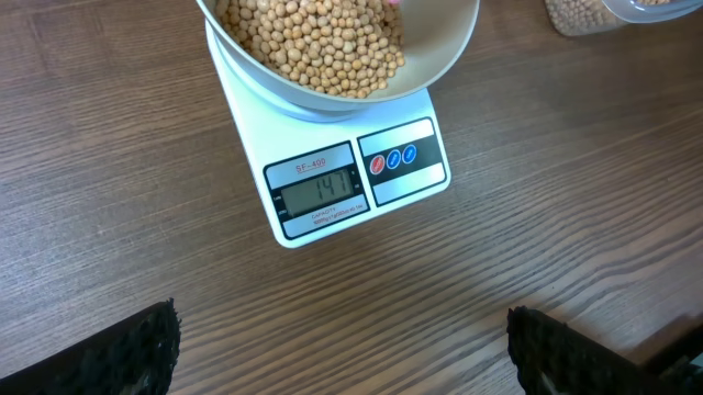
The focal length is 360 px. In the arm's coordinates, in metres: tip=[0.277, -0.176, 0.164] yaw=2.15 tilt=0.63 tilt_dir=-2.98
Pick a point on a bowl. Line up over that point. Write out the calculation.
Bowl: at (437, 20)
Going straight down, the gripper lands at: (285, 268)
Offset right in the picture ~ 0.087 m
Offset up in the picture ~ 0.166 m
Picture right, in the arm's axes = (cos(yaw), sin(yaw)) = (cos(2.15), sin(2.15)) = (-0.547, 0.837)
Picture up, in the arm's axes = (-sin(yaw), cos(yaw)) = (-0.837, -0.547)
Move = offset right * picture right + offset up * picture up = 0.087 * (-0.547, 0.837) + 0.166 * (-0.837, -0.547) = (-0.187, -0.018) m
Goal = tip + move = (0.277, -0.176) + (-0.187, -0.018) = (0.090, -0.194) m
Length of the move = sqrt((-0.187)**2 + (-0.018)**2) = 0.188 m
Lined up before the move (within 0.02 m)? 0.188 >= 0.02, so no
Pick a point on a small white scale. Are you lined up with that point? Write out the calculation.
Small white scale: at (345, 168)
Going straight down, the gripper lands at: (285, 268)
Offset right in the picture ~ 0.040 m
Offset up in the picture ~ 0.074 m
Picture right, in the arm's axes = (cos(yaw), sin(yaw)) = (cos(2.15), sin(2.15)) = (-0.547, 0.837)
Picture up, in the arm's axes = (-sin(yaw), cos(yaw)) = (-0.837, -0.547)
Move = offset right * picture right + offset up * picture up = 0.040 * (-0.547, 0.837) + 0.074 * (-0.837, -0.547) = (-0.084, -0.007) m
Goal = tip + move = (0.277, -0.176) + (-0.084, -0.007) = (0.193, -0.183) m
Length of the move = sqrt((-0.084)**2 + (-0.007)**2) = 0.084 m
Lined up (within 0.02 m)? 0.084 >= 0.02, so no
